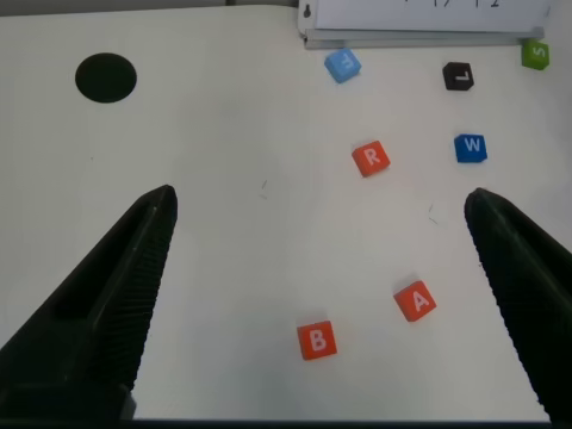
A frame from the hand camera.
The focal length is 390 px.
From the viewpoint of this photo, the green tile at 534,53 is 0.491 m away.
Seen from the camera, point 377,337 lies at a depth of 0.373 m.
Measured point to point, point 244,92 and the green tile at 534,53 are 0.383 m apart.
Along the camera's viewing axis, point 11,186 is 0.348 m out.
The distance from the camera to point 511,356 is 0.394 m.
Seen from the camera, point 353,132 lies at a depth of 0.428 m.
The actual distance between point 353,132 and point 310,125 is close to 0.049 m.
